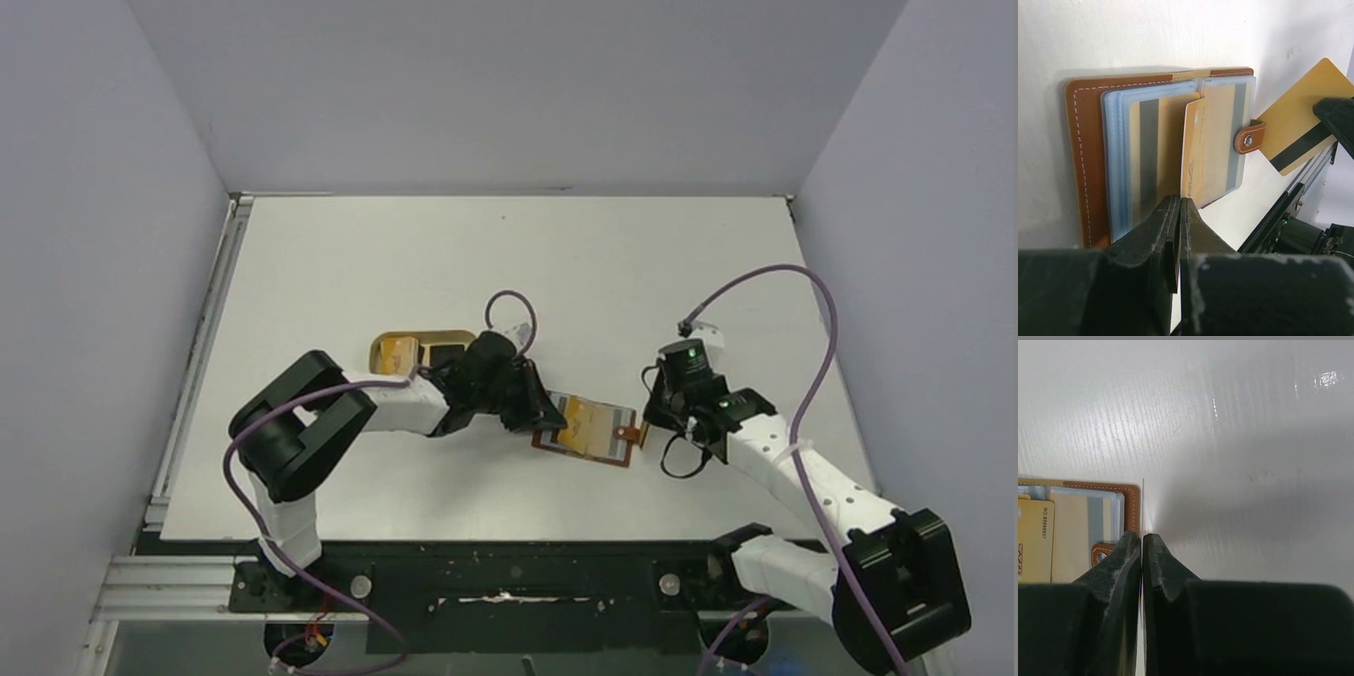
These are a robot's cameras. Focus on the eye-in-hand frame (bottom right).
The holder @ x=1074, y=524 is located 3 inches from the end effector's fingertips.
